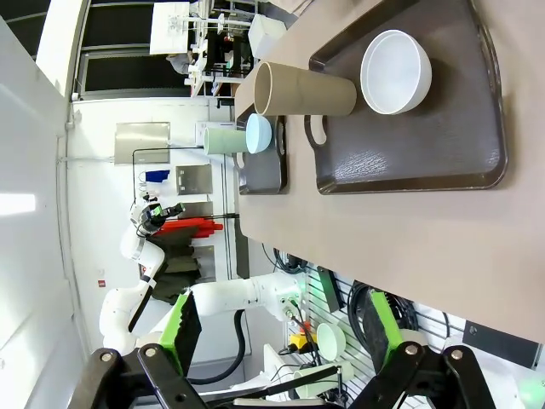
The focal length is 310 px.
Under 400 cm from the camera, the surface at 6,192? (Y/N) Y.
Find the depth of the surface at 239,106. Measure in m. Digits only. 1.145
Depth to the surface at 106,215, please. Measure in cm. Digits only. 395.6
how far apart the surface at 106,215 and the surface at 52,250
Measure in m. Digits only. 0.984
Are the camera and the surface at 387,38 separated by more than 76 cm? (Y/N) N.
